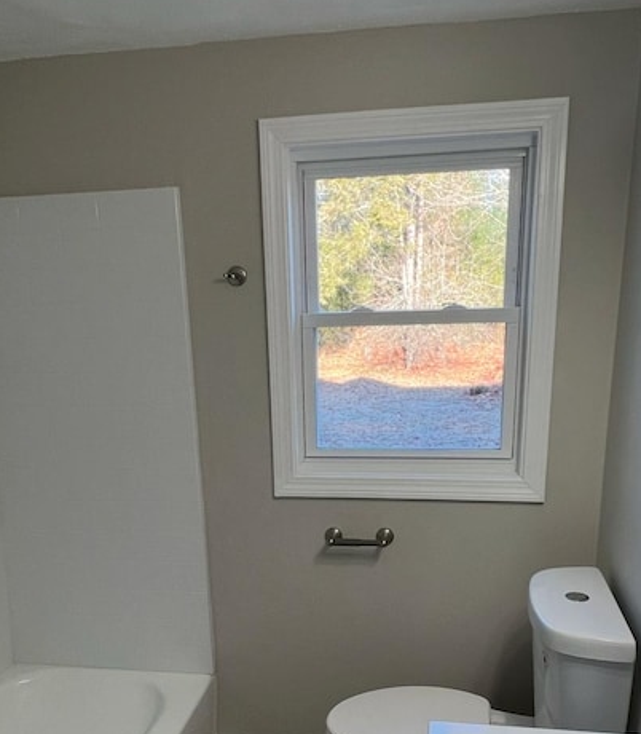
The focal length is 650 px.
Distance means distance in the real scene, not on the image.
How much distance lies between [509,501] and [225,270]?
1.12m

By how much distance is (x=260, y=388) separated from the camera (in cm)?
203

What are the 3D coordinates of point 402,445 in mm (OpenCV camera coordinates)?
(271, 266, 2128)

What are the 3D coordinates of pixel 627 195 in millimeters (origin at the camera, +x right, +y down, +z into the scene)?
(821, -451, 1804)

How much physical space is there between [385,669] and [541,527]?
0.71 meters

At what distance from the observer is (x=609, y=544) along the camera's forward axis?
181 cm

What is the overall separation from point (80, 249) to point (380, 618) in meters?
1.52

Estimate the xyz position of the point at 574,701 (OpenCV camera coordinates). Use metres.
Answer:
(0.61, 0.80, 1.49)

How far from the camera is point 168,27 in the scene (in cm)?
181

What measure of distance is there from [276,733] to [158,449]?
1108 millimetres

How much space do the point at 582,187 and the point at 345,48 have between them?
751 millimetres

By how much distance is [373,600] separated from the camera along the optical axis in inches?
81.8

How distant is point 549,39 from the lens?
5.91 feet

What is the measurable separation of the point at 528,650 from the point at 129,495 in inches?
55.2

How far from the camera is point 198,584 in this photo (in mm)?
2127

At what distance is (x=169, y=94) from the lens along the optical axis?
1.96m

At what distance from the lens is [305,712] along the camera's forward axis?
7.10ft

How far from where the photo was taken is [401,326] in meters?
2.06
